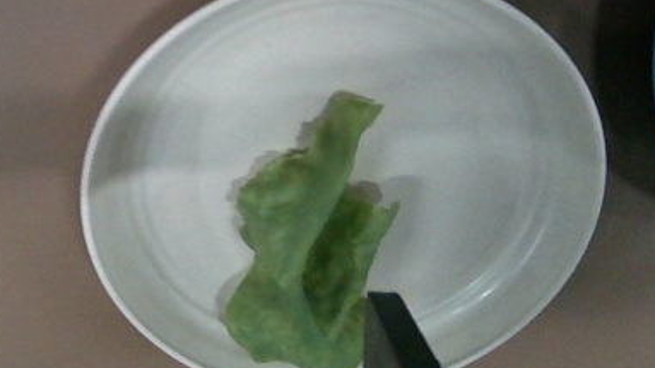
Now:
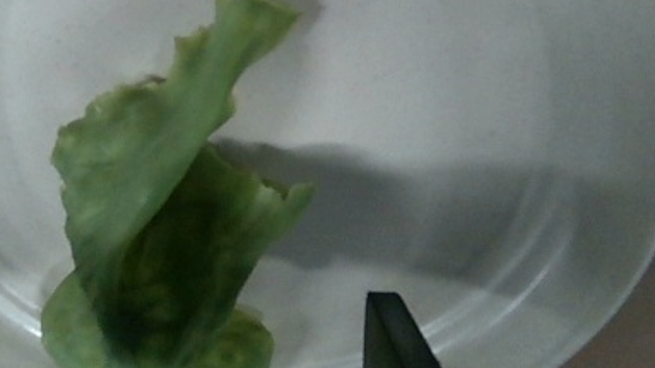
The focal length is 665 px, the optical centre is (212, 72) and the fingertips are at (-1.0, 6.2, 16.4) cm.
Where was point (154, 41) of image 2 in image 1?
[294, 129]
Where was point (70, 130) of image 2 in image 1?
[250, 188]
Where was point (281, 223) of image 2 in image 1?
[386, 224]
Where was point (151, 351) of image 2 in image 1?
[323, 312]
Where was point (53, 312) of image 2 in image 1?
[237, 307]
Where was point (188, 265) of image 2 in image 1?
[331, 259]
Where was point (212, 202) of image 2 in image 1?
[339, 220]
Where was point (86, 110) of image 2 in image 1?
[256, 175]
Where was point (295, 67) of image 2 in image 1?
[379, 134]
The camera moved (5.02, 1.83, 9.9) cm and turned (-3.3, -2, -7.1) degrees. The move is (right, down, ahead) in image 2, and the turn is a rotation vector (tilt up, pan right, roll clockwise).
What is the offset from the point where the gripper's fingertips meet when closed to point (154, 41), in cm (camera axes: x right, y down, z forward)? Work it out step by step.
Match in image 1: (294, 129)
Lens distortion: small
Corrected for the turn = (294, 129) rotated by (3.3, 2, 7.1) degrees = (312, 102)
Parallax in x = 312 − 154 = 158 px
Pixels from centre = 312 − 212 = 100 px
Depth = (focal length × move right − pixels from centre × move ahead) / parallax = (665 × 5.02 − 100 × 9.9) / 158 = (3338.3 − 990) / 158 = 2348.3 / 158 = 14.9 cm
Right of the camera = (x − centre x) × depth / focal length = (154 − 212) × 14.9 / 665 = -1.3 cm
Down from the camera = (y − centre y) × depth / focal length = (41 − 72) × 14.9 / 665 = -0.7 cm
Offset = (right, down, depth) − fingertips = (-1.3, -0.7, 14.9) − (-1.0, 6.2, 16.4) = (-0.3, -6.9, -1.5) cm
Between the fingers? no
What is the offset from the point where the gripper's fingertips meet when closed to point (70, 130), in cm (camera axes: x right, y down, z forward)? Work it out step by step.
Match in image 1: (250, 188)
Lens distortion: small
Corrected for the turn = (250, 188) rotated by (3.3, 2, 7.1) degrees = (261, 154)
Parallax in x = 261 − 70 = 191 px
Pixels from centre = 261 − 212 = 49 px
Depth = (focal length × move right − pixels from centre × move ahead) / parallax = (665 × 5.02 − 49 × 9.9) / 191 = (3338.3 − 485.1) / 191 = 2853.2 / 191 = 14.9 cm
Right of the camera = (x − centre x) × depth / focal length = (70 − 212) × 14.9 / 665 = -3.2 cm
Down from the camera = (y − centre y) × depth / focal length = (130 − 72) × 14.9 / 665 = 1.3 cm
Offset = (right, down, depth) − fingertips = (-3.2, 1.3, 14.9) − (-1.0, 6.2, 16.4) = (-2.2, -4.9, -1.5) cm
Between the fingers? no
